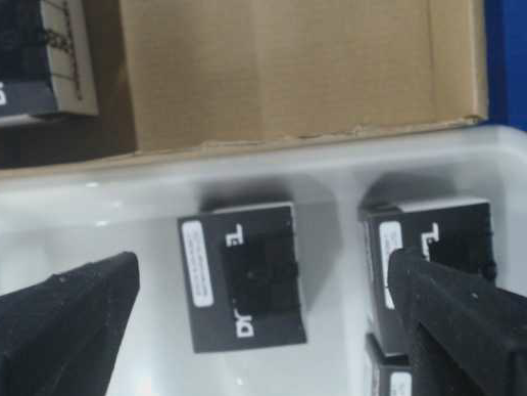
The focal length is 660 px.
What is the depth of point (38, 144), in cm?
32.3
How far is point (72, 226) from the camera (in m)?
0.323
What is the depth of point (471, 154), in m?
0.281
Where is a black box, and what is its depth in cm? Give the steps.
Location: (245, 276)
Opposite edges: (234, 209), (249, 349)
Span in pixels = sqrt((249 - 234)**2 + (349 - 209)**2) = 141 px
True span ~ 5.7 cm
Depth = focal length * true span / span in pixels = 660 * 5.7 / 141 = 26.7 cm
